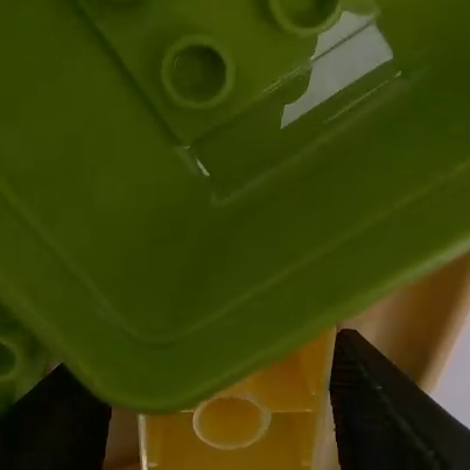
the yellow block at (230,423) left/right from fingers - right 2 mm
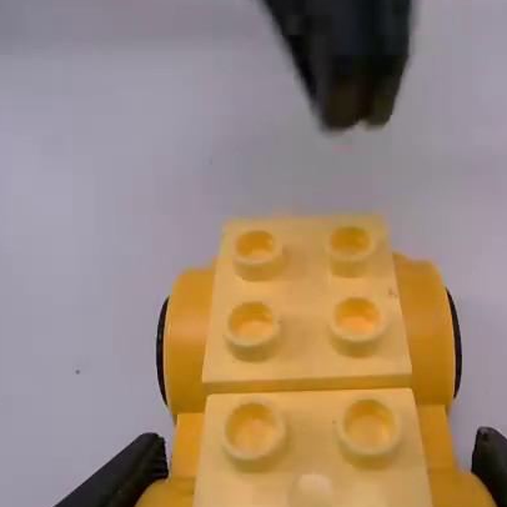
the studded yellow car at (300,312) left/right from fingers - left 3 mm
